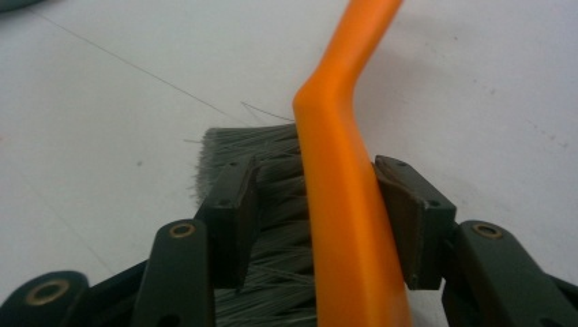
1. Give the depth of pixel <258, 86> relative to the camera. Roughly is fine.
0.17 m
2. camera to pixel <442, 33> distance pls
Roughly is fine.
0.16 m
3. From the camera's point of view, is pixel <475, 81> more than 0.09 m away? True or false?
true
